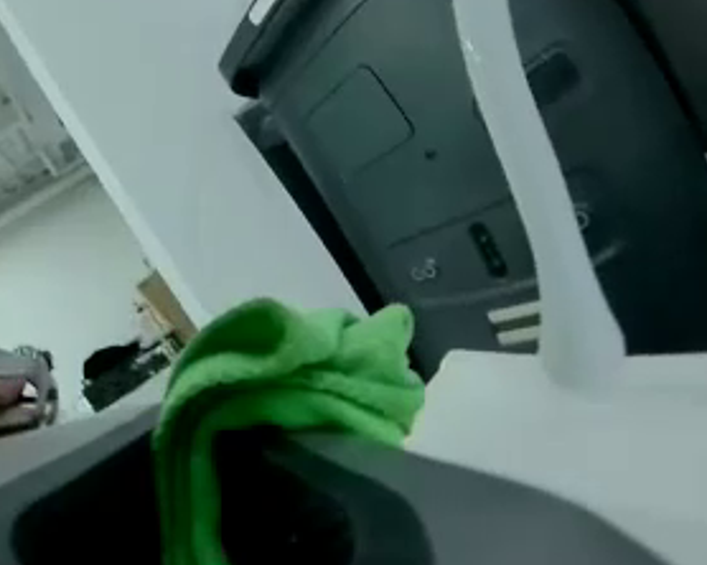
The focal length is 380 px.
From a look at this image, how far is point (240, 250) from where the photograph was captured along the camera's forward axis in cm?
60.4

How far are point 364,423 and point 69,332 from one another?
12.261 feet

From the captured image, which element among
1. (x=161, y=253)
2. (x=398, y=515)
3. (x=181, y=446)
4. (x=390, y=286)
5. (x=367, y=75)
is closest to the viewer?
(x=398, y=515)

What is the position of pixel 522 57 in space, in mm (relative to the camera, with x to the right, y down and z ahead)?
(207, -240, 410)

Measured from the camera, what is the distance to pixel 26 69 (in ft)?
4.788

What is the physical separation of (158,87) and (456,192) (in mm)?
507

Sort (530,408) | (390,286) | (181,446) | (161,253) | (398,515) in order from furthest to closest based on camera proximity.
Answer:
(390,286) → (161,253) → (530,408) → (181,446) → (398,515)

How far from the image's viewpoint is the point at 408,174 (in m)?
0.564

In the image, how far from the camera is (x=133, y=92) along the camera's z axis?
51.8 centimetres

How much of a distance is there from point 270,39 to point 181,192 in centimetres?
28.0

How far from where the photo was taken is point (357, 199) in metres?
0.645

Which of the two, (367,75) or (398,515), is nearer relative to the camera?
(398,515)

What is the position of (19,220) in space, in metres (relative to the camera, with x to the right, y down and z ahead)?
(-3.047, -0.514, 2.618)

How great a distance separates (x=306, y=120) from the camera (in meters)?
0.604

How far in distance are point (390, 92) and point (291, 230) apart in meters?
0.280

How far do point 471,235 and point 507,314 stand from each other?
0.133 meters

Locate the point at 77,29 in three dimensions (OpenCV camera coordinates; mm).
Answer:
(-454, -453, 463)

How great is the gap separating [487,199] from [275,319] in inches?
19.33

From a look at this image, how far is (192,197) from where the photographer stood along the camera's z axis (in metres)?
0.564

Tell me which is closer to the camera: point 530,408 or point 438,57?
point 530,408

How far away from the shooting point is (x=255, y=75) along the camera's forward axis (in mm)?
582

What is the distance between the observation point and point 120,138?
0.504 meters
